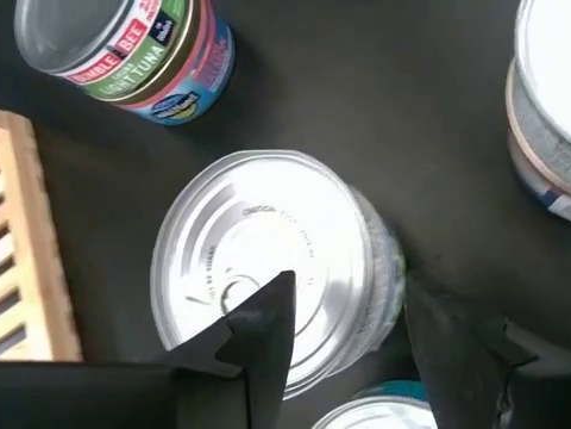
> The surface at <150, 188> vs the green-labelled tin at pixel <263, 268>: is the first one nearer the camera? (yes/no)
no
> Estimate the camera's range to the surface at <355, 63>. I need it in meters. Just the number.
0.197
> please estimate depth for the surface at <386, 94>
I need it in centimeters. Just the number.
18.6
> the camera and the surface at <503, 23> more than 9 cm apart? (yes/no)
yes
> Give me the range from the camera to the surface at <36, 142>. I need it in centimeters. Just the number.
30.5
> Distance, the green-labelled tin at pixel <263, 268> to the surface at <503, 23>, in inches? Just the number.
6.1
